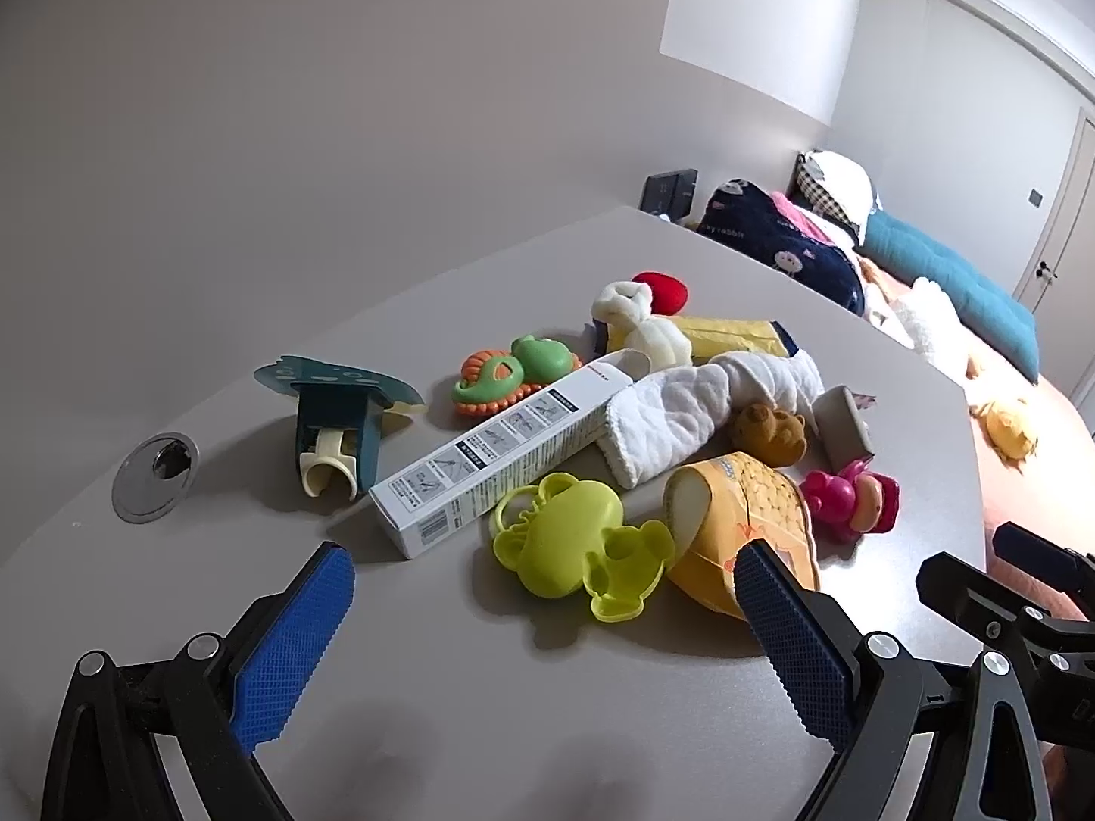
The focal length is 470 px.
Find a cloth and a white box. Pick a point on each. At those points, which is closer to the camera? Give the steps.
Cloth: at (696, 407), depth ~ 24.3 cm
White box: at (499, 458), depth ~ 20.4 cm
Comparison: 20.4 < 24.3
Closer to the camera: white box
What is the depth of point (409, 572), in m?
0.19
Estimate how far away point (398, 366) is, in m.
0.28
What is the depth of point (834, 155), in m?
1.53
